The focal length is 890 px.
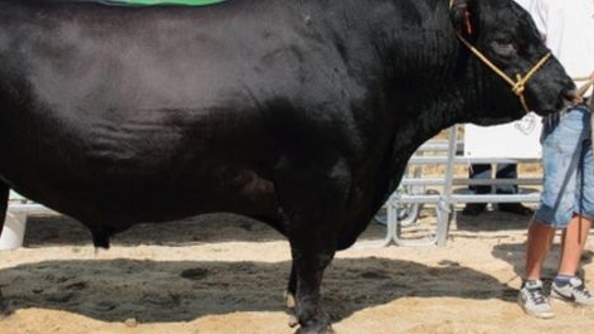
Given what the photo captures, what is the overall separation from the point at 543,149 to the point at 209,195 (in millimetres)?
1992

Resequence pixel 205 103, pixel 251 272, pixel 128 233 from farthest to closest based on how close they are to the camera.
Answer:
pixel 128 233
pixel 251 272
pixel 205 103

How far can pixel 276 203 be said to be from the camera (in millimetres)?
4438

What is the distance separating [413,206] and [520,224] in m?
0.91

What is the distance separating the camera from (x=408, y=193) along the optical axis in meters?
7.68

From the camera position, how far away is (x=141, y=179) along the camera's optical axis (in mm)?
4249

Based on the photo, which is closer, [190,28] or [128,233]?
[190,28]

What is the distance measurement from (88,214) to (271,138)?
101 centimetres

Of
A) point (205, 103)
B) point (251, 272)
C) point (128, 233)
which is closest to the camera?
point (205, 103)

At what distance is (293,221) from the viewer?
14.3 ft

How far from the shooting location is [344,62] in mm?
4289

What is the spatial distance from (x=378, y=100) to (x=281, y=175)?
23.7 inches

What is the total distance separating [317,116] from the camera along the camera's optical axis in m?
4.19

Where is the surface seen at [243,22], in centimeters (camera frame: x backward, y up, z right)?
(-432, 70, -26)

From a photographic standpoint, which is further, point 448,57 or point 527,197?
point 527,197

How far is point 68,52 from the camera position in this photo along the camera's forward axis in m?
4.21

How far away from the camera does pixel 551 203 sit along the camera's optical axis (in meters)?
5.00

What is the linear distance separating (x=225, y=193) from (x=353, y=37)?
3.22ft

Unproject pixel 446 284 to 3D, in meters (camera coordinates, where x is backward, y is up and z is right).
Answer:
(-5.70, -0.74, 0.95)

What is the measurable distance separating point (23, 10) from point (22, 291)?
1915mm

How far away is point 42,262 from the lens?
6.16m

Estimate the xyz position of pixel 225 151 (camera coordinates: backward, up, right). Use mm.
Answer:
(-4232, 72, -339)

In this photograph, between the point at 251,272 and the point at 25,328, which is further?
the point at 251,272
